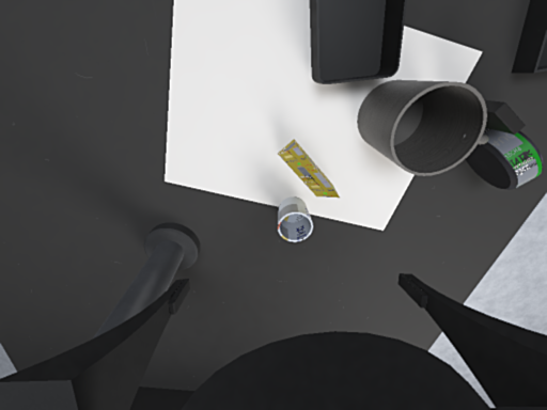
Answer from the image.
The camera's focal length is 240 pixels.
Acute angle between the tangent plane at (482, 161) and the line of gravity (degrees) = 0
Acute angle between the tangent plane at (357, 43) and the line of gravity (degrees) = 90
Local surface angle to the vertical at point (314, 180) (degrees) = 34
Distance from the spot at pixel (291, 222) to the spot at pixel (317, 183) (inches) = 4
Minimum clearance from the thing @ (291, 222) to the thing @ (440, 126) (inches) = 5
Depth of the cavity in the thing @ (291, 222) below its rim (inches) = 2
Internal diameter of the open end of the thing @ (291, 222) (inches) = 2
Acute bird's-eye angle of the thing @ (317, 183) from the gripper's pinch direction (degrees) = 49
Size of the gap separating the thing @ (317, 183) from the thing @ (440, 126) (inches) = 3
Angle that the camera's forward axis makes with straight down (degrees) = 28
